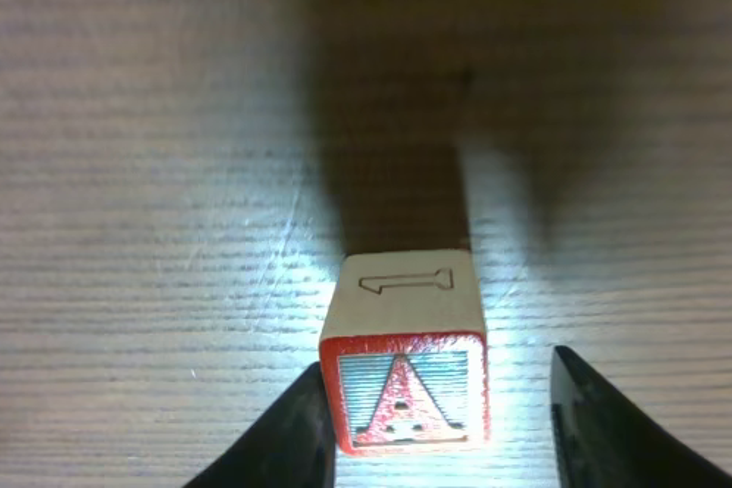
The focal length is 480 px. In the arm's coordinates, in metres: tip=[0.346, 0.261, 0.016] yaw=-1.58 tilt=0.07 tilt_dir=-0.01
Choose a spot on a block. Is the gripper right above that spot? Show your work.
Block: at (402, 340)
Spot straight below the gripper: (428, 396)
Error right in the image ~ -0.005 m
Error up in the image ~ 0.017 m
Image right, in the arm's axes = (cos(yaw), sin(yaw)) = (cos(-1.58), sin(-1.58)) = (-0.009, -1.000)
Image up, in the arm's axes = (-sin(yaw), cos(yaw)) = (1.000, -0.009)
Move = error right * image right + error up * image up = -0.005 * (-0.009, -1.000) + 0.017 * (1.000, -0.009) = (0.017, 0.005) m
Goal = tip + move = (0.346, 0.261) + (0.017, 0.005) = (0.363, 0.266) m
Distance to move = sqrt(0.017**2 + 0.005**2) = 0.018 m
Lined up (within 0.02 m)? 0.018 < 0.02, so yes
